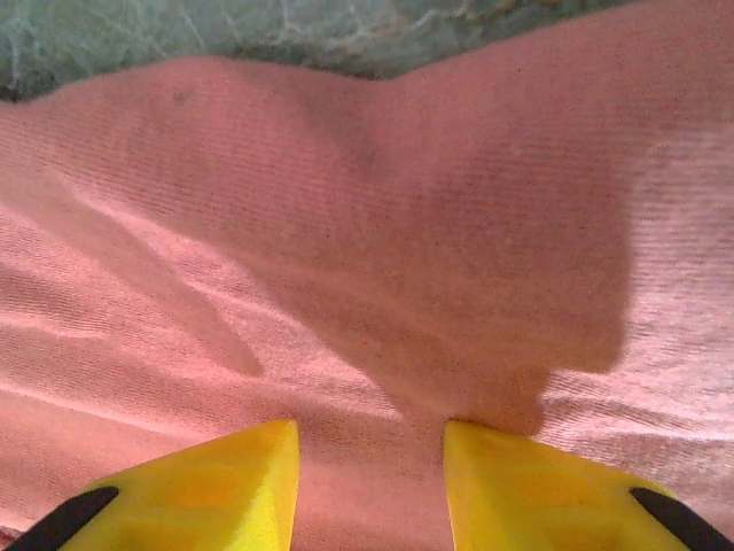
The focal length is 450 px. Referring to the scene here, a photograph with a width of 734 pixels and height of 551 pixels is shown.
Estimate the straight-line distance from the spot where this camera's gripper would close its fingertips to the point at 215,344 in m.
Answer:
0.039

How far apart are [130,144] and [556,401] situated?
0.084 meters

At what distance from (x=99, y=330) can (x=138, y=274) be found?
21 mm

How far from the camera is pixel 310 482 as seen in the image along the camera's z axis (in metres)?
0.115

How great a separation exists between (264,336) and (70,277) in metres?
0.044

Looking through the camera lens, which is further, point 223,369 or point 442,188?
point 223,369

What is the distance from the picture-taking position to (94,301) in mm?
95

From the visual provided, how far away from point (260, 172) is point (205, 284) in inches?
1.15

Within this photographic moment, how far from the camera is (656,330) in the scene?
6.5 centimetres

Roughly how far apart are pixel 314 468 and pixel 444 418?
0.041 m

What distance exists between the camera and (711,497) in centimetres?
8.2

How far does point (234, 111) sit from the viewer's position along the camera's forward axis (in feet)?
0.210

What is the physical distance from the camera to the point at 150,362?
101 millimetres

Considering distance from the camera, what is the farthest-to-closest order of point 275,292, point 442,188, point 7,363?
point 7,363 > point 275,292 > point 442,188

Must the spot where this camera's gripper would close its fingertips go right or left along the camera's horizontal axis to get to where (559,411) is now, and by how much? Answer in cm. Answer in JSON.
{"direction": "right", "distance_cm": 3.4}

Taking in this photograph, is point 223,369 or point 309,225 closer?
point 309,225

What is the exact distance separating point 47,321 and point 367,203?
0.274ft

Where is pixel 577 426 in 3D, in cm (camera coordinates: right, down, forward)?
(3.8, 2.9, 8.3)

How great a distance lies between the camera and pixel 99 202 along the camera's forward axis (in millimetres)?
77

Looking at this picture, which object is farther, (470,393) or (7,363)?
(7,363)

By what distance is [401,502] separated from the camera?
0.360 ft

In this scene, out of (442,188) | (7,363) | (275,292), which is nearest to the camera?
(442,188)

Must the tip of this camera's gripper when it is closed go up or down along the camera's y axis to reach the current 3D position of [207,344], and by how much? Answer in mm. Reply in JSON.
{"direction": "up", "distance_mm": 20}

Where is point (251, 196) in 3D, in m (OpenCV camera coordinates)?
(-0.018, -0.011, 0.069)

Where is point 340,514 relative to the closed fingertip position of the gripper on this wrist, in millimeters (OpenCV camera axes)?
(-9, 32, 30)

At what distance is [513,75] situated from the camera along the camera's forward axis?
53mm

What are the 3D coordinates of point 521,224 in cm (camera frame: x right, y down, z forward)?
(2.0, -0.6, 6.1)
